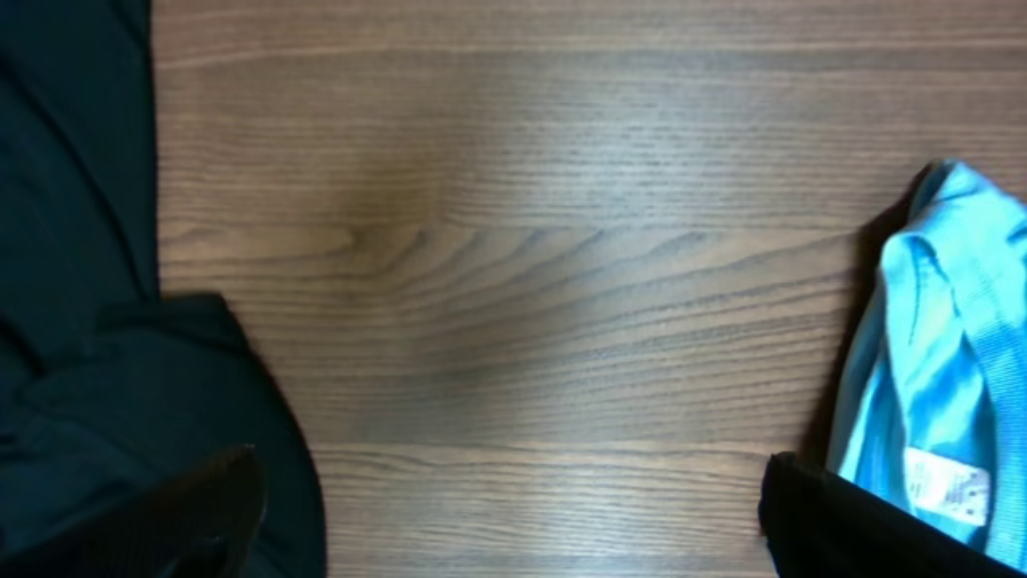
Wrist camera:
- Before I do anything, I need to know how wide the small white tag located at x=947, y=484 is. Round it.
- My estimate is 3 cm.
